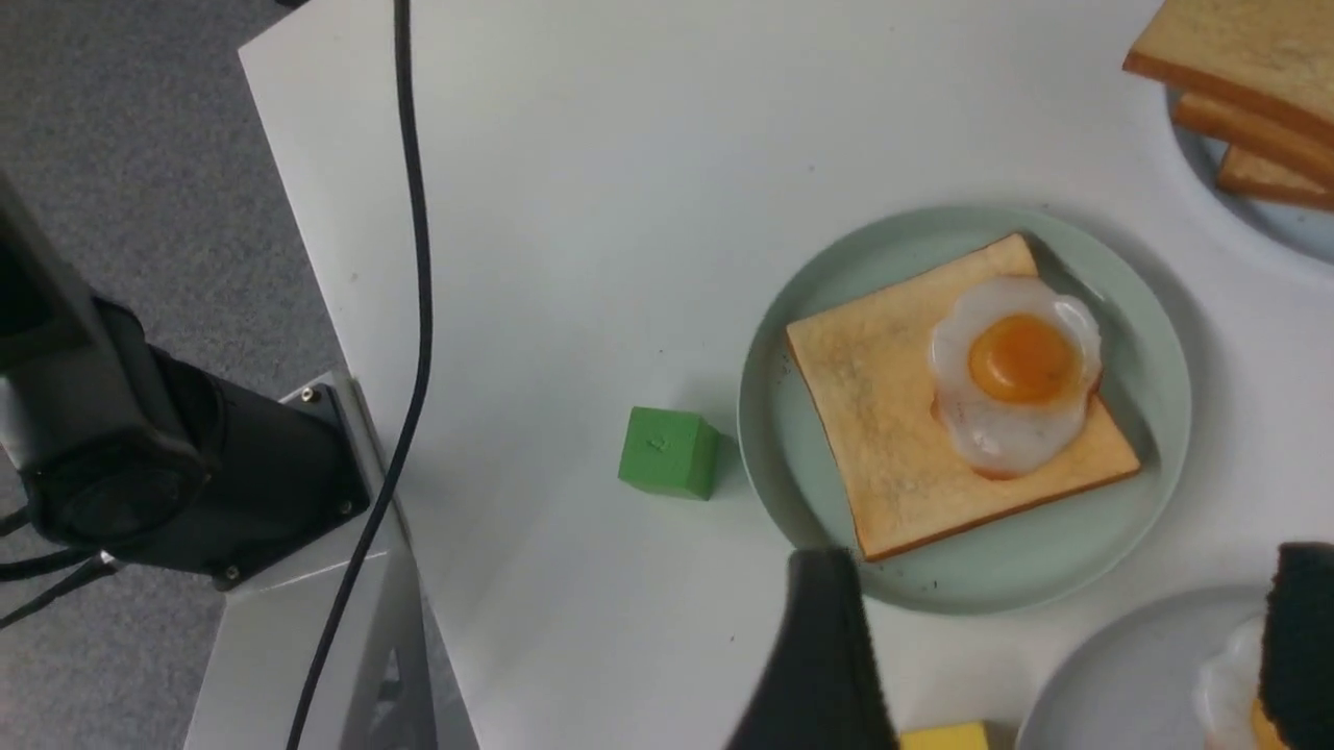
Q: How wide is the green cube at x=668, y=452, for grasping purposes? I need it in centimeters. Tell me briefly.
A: The green cube at x=668, y=452 is roughly 4.8 centimeters across.
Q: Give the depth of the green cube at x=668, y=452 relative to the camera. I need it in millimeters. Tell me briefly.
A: The green cube at x=668, y=452 sits 425 millimeters from the camera.
